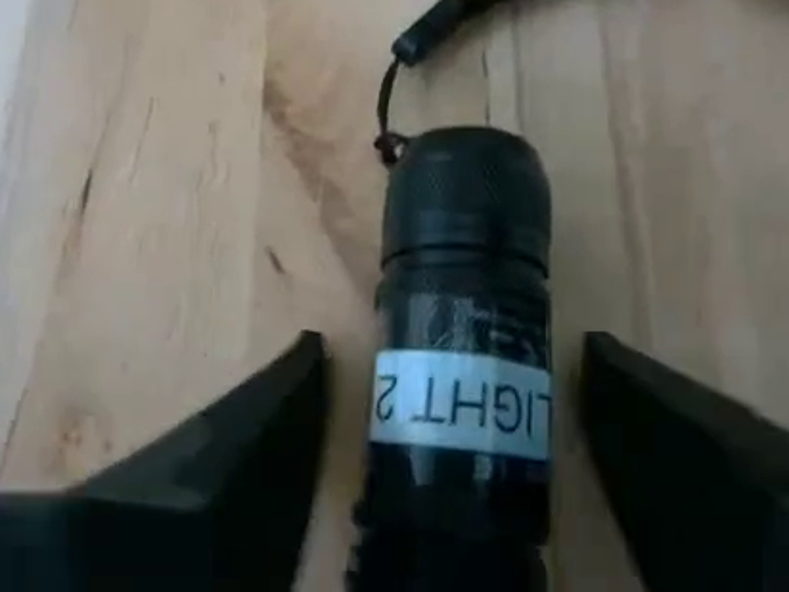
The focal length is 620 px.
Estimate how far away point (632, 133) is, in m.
0.119
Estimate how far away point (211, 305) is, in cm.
10.9
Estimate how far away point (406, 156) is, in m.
0.099
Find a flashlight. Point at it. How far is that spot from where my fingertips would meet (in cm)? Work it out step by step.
Where the fingertips would meet: pixel (455, 361), depth ≈ 11.0 cm
Flashlight: pixel (464, 317), depth ≈ 8.4 cm
Ahead = object depth - fingertip depth = 8.4 - 11.0 = -2.6 cm
Right of the fingertips ≈ -0.1 cm
Down from the fingertips ≈ -1.0 cm
Straight-line distance = √(ahead² + right² + down²) = √((-2.6)² + (-0.1)² + (-1.0)²) = 2.8 cm
